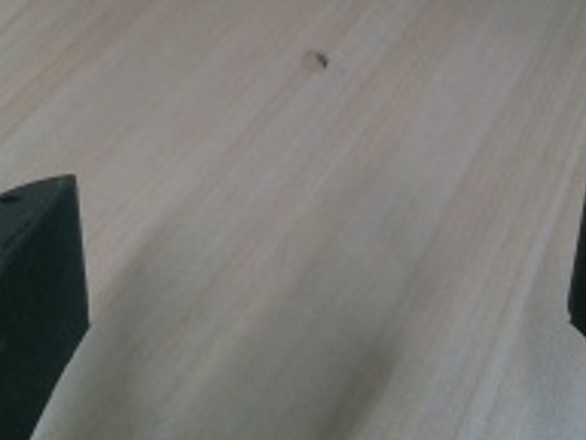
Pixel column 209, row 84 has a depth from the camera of 14.6 cm.
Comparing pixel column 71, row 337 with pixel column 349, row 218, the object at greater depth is pixel column 349, row 218.
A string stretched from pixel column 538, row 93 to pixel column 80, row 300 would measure 12.5 cm.
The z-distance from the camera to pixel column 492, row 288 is 14.2 cm.
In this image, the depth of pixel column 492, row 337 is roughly 13.7 cm.
